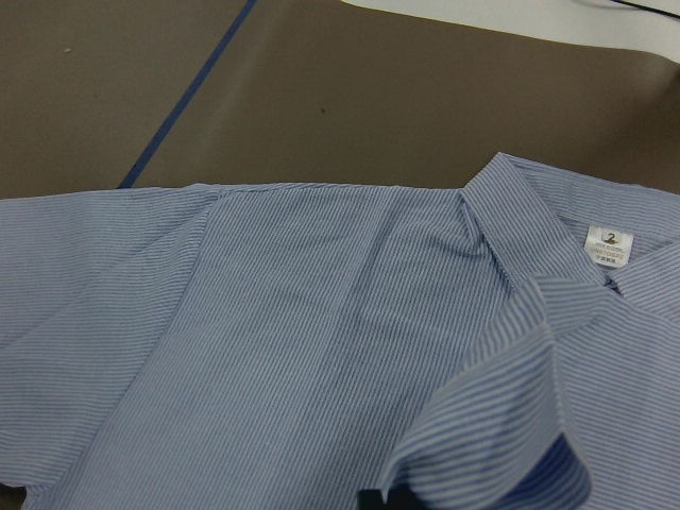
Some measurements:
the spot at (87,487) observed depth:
29.1 centimetres
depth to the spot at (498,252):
31.1 centimetres
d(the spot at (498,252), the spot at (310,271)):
12.3 centimetres
